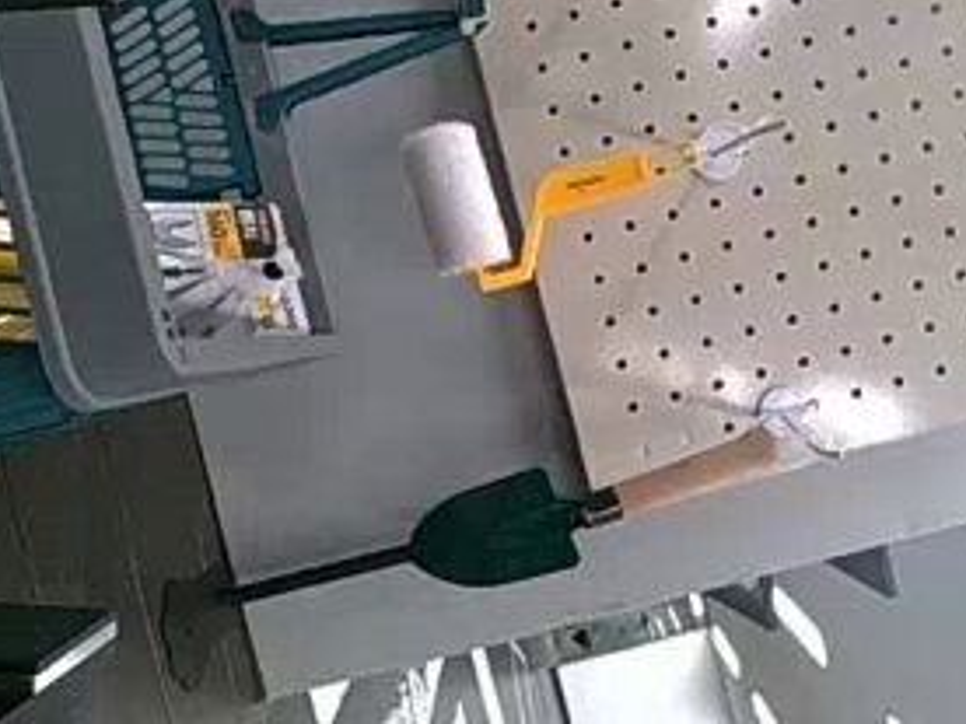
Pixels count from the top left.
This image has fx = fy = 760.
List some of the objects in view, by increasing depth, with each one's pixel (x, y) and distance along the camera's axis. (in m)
1. yellow paint roller: [446, 162], 0.404 m
2. white hook: [719, 155], 0.497 m
3. white hook: [778, 407], 0.499 m

